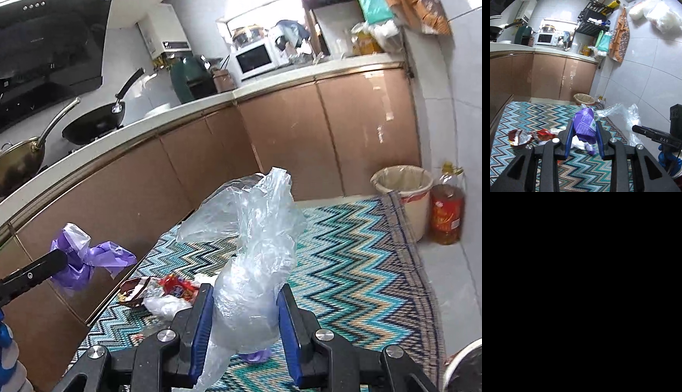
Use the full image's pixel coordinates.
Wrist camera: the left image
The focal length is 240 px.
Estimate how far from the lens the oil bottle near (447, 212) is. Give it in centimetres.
68.3 cm

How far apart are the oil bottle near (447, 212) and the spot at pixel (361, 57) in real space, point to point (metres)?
0.757 m

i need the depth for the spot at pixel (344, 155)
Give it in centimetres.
111.7 cm

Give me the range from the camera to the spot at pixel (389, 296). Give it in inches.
9.1 in

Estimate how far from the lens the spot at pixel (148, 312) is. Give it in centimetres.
37.1 cm

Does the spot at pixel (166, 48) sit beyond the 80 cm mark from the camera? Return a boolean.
true

